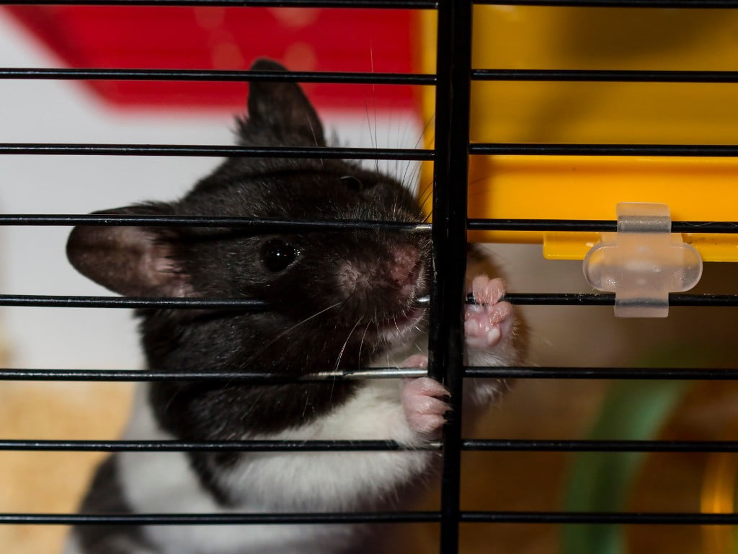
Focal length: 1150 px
<question>teleop here, will the cage door latch at 643,262 fit between the pads at 2.8 centimeters open? Return a boolean.</question>
<answer>True</answer>
